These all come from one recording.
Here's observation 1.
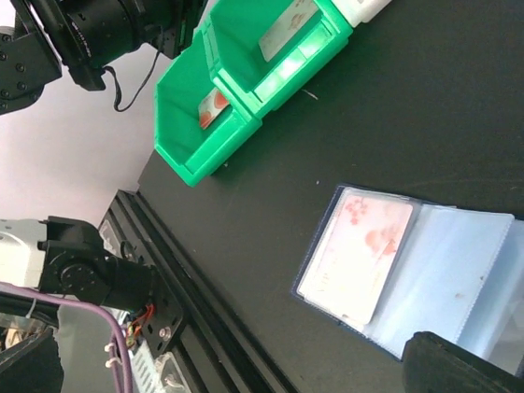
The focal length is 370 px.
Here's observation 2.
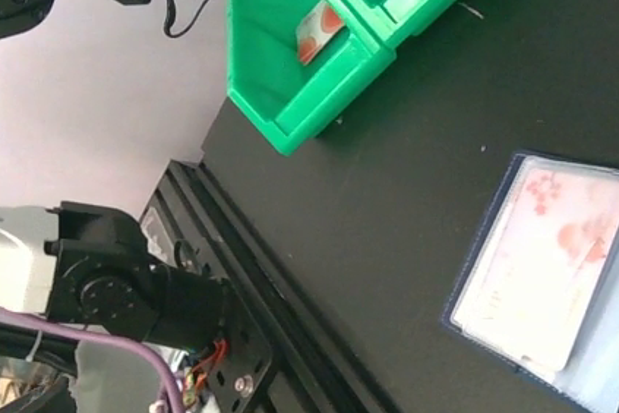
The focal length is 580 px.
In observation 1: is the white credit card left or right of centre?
right
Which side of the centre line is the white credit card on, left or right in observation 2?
right
